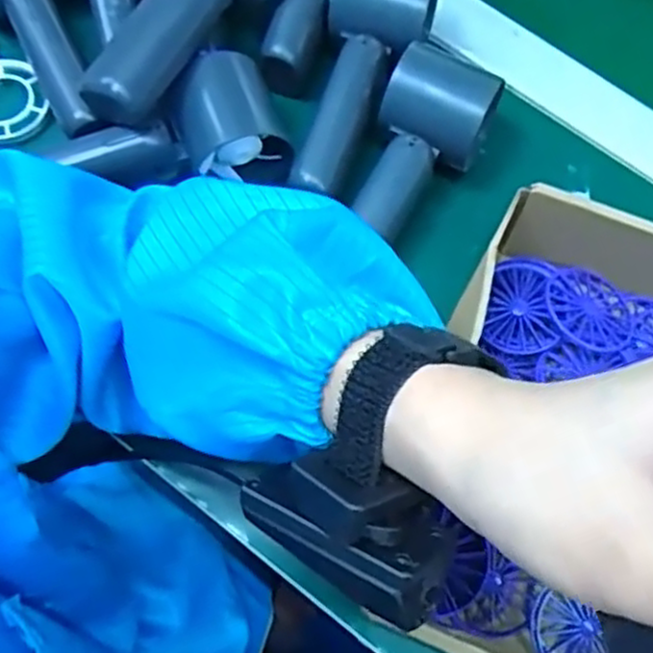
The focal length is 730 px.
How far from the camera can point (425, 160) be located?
1.233 feet

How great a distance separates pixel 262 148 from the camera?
0.394 metres

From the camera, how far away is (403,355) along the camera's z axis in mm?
215

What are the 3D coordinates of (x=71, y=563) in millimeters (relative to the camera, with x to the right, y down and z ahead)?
(-105, 99, 311)

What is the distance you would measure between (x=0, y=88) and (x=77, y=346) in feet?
0.686

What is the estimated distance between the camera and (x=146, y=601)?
42.7cm

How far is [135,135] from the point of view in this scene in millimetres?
376

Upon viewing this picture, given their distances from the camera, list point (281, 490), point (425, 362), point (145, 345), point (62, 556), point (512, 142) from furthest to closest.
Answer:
1. point (512, 142)
2. point (62, 556)
3. point (145, 345)
4. point (281, 490)
5. point (425, 362)

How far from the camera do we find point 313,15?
0.410m

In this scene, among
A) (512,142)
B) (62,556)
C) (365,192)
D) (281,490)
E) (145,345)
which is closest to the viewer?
(281,490)

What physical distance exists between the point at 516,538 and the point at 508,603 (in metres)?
0.189

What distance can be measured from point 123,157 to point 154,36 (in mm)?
61

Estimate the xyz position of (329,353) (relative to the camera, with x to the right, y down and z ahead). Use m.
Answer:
(0.001, 0.008, 0.229)

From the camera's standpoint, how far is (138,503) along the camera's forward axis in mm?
511

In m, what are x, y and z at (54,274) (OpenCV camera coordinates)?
(-0.098, -0.019, 0.274)

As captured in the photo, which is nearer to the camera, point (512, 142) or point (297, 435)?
point (297, 435)

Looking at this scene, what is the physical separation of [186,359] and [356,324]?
6.4cm

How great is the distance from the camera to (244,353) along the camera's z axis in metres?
0.238

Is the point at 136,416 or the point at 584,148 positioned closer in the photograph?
the point at 136,416

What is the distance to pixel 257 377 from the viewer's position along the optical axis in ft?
0.790

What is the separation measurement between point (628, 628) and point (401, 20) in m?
0.332

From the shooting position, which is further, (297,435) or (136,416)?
(136,416)

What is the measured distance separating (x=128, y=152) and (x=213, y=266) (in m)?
0.160
